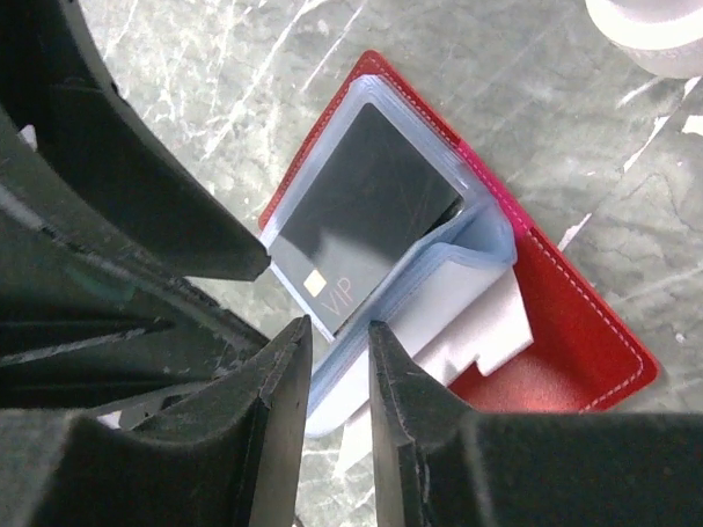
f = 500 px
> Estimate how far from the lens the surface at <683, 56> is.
approx. 110 mm
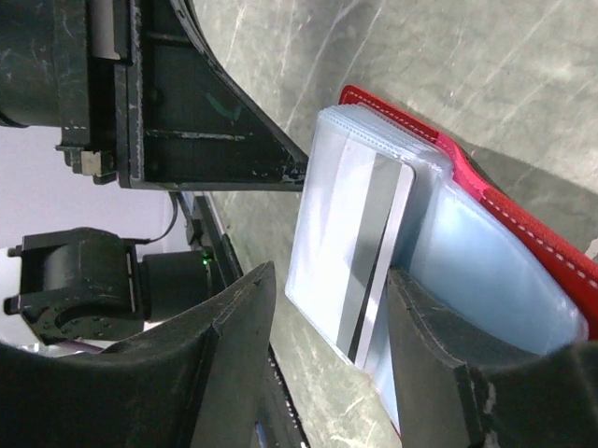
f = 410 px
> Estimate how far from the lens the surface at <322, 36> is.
approx. 214 mm
